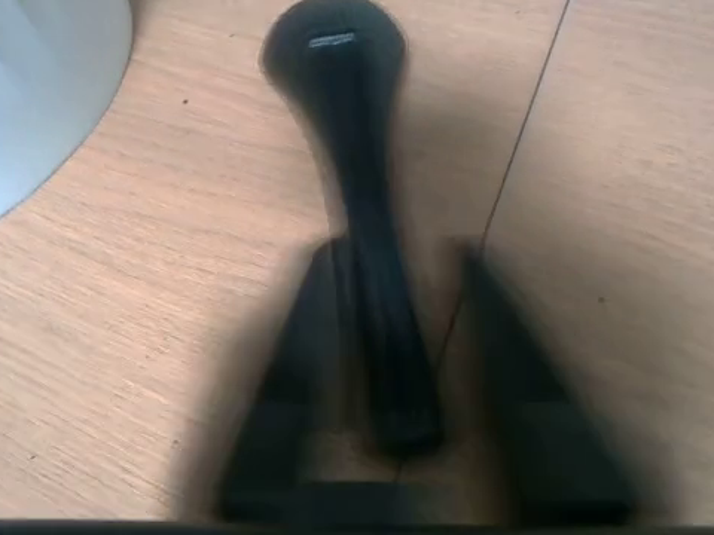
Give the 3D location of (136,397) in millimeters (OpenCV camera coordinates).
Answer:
(-62, 36, 135)

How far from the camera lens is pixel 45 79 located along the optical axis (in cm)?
14.6

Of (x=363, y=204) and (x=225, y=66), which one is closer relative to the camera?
(x=363, y=204)

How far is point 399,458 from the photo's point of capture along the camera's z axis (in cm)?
10.6

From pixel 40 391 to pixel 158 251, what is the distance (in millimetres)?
51

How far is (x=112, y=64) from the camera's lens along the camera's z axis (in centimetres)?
17.0

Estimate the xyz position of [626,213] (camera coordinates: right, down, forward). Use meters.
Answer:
(0.079, -0.016, 0.142)

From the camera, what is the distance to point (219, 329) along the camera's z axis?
0.458 ft

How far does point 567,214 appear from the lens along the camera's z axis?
0.143m

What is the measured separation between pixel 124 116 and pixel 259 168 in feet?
0.185

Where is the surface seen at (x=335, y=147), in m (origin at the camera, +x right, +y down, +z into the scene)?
(-0.006, -0.032, 0.130)

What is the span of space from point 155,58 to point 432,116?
0.341 ft

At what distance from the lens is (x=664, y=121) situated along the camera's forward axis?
151mm

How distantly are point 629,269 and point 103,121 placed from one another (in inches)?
6.98

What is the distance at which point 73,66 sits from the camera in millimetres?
154

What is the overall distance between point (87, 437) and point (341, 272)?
3.35 inches

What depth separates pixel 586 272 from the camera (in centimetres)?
13.7

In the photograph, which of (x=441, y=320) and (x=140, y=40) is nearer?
(x=441, y=320)

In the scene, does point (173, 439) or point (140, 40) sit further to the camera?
point (140, 40)

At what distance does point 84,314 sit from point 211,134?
0.229ft

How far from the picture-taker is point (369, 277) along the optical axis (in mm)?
115
